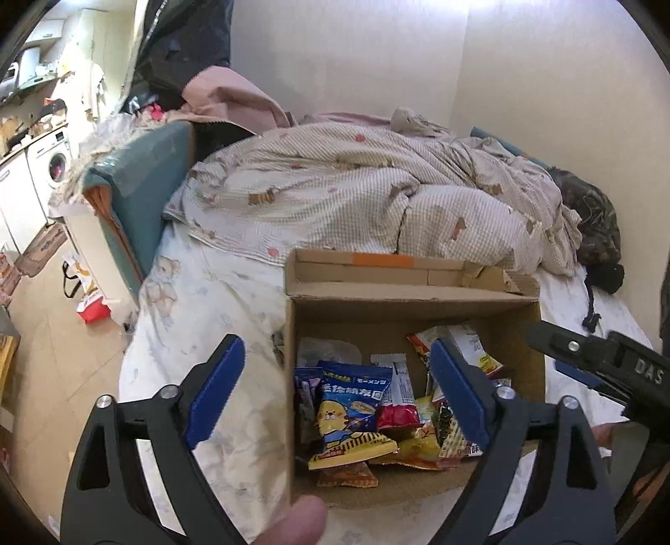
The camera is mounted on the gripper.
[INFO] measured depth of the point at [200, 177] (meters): 0.587
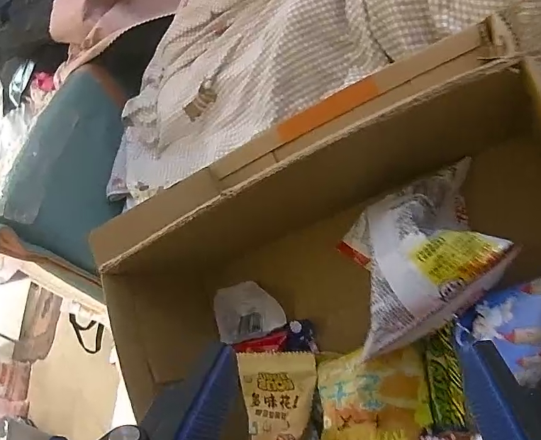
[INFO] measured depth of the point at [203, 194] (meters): 0.413
